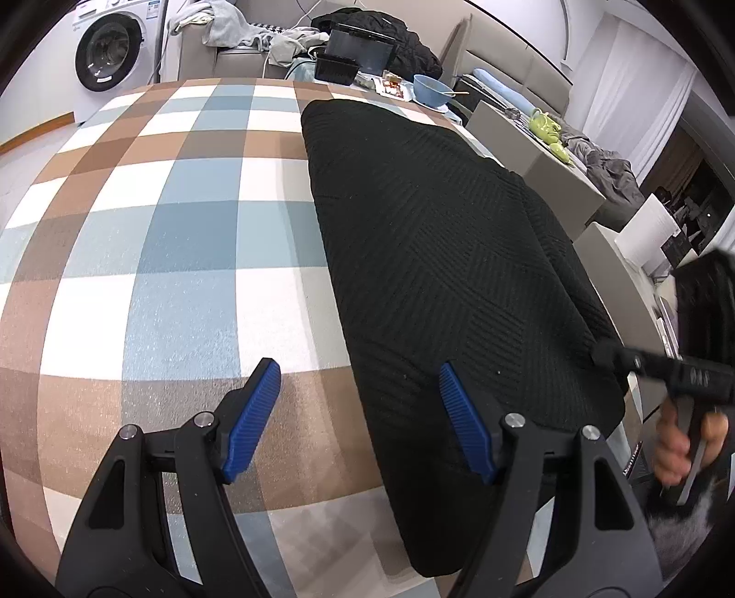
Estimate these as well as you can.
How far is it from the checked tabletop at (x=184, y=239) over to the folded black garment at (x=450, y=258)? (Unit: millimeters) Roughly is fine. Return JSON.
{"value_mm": 168}
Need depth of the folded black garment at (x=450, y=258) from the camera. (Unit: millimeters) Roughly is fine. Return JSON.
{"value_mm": 163}
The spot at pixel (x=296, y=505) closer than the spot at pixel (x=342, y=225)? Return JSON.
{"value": true}
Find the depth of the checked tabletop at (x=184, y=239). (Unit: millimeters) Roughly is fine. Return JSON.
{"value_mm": 154}
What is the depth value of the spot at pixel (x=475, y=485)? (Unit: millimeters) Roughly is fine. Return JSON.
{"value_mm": 95}
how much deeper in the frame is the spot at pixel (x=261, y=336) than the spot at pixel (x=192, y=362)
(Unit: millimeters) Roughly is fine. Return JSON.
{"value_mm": 21}
